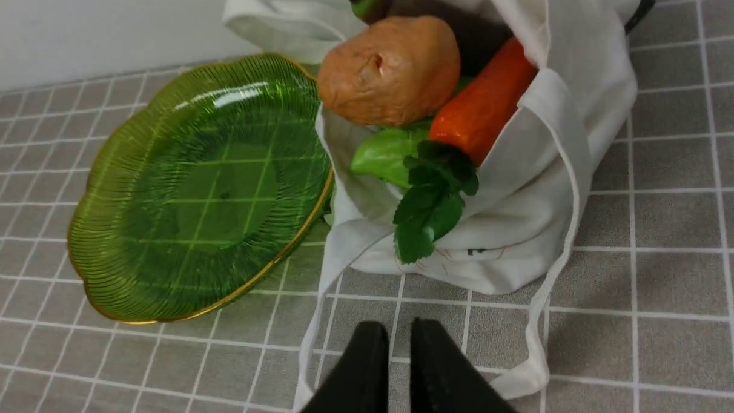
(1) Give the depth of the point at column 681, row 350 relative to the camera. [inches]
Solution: 12.4 in
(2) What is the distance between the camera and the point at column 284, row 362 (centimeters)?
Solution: 39.8 cm
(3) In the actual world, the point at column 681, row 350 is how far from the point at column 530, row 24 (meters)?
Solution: 0.211 m
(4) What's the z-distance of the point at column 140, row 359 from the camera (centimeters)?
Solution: 44.3 cm
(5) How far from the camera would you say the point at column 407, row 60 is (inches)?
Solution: 13.0 in
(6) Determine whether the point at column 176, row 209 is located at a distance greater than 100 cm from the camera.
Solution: No
